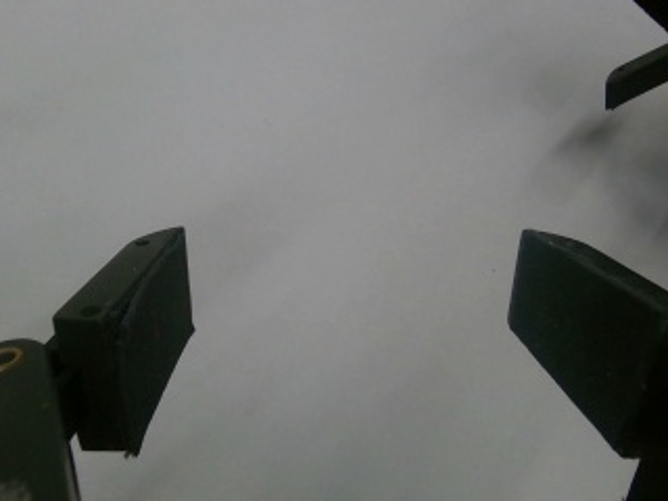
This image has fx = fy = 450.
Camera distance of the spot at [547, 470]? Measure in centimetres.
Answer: 21.1 cm
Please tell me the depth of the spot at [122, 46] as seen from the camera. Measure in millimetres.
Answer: 214 mm
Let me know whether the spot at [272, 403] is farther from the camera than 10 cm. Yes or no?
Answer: yes
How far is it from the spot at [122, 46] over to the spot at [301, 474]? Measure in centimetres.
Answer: 21.0 cm
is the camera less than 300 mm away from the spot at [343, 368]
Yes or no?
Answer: yes
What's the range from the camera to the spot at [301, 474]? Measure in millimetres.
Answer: 171 mm
